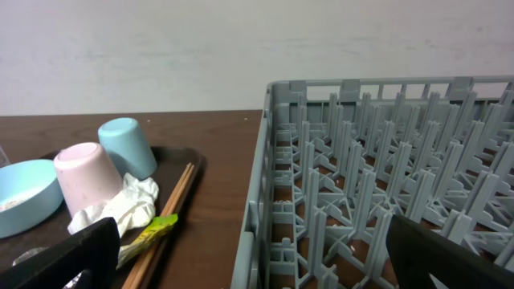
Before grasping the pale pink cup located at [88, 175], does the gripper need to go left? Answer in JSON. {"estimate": true}
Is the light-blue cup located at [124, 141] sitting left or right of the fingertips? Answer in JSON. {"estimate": "left"}
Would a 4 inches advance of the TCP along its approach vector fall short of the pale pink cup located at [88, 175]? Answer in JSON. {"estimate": true}
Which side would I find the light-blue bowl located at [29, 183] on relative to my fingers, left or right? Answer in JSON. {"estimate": "left"}
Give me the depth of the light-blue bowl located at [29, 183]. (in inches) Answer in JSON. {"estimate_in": 15}
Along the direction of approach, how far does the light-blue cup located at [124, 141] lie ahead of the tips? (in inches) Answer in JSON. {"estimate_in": 10}
